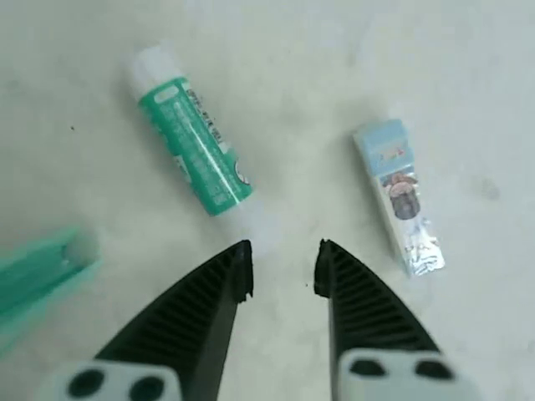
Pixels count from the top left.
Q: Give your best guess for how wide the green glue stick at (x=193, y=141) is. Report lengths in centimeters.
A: 1.8cm
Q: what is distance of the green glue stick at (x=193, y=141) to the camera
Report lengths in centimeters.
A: 12.7cm
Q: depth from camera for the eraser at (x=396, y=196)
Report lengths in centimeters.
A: 13.3cm
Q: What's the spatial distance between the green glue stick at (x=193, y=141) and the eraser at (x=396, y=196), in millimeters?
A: 73mm
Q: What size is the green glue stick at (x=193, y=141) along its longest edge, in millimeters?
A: 81mm
